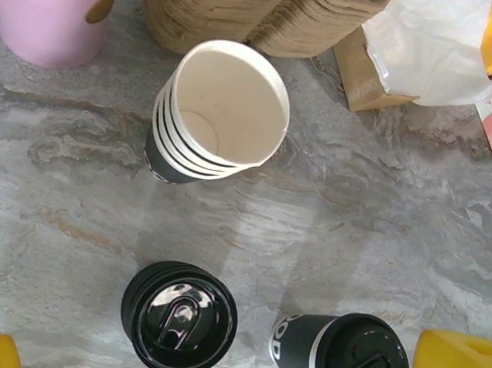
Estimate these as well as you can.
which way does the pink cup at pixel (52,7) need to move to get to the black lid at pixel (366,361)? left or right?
right
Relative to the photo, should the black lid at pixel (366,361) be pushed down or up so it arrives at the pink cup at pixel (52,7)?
up
